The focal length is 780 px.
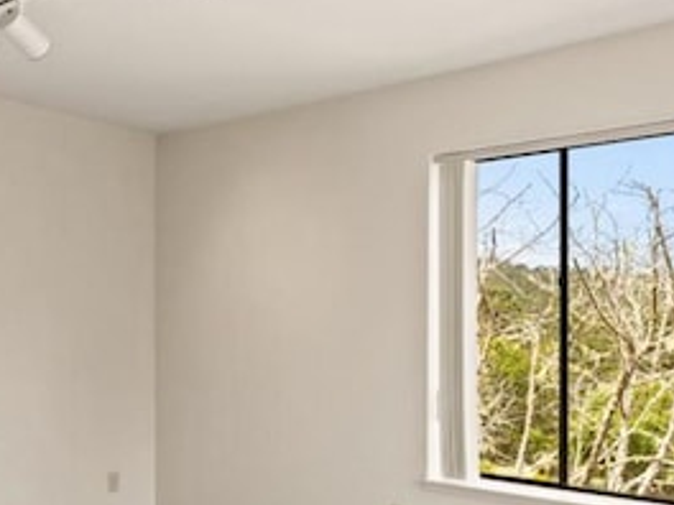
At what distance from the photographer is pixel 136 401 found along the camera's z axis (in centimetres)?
486

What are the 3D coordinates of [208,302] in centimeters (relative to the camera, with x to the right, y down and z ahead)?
(-74, 31, 468)

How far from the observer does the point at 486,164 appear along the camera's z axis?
379 centimetres

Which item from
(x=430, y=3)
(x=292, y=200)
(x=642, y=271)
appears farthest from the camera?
(x=292, y=200)

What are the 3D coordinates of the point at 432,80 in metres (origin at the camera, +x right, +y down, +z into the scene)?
(0.47, -0.80, 3.76)

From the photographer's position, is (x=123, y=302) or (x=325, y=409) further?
(x=123, y=302)

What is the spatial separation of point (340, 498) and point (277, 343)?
914 mm

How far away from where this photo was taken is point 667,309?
3382 mm

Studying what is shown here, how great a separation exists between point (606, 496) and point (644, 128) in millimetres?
1554

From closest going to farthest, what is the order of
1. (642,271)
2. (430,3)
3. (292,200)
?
(430,3), (642,271), (292,200)

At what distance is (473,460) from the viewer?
3.54 meters

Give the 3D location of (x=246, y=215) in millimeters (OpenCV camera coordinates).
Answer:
(-493, -195, 4528)

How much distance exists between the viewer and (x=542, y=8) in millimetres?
2912

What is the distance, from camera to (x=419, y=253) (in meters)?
3.72

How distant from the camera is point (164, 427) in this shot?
4.88 m

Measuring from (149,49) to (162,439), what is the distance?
2468 mm

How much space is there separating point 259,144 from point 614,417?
2423 millimetres

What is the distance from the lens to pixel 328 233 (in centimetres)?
412

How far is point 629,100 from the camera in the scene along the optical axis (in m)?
3.09

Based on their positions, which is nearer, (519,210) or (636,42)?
(636,42)

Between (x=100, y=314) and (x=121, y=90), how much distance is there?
1342 mm

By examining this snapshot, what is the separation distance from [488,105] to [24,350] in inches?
108

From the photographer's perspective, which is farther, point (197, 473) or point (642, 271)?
point (197, 473)
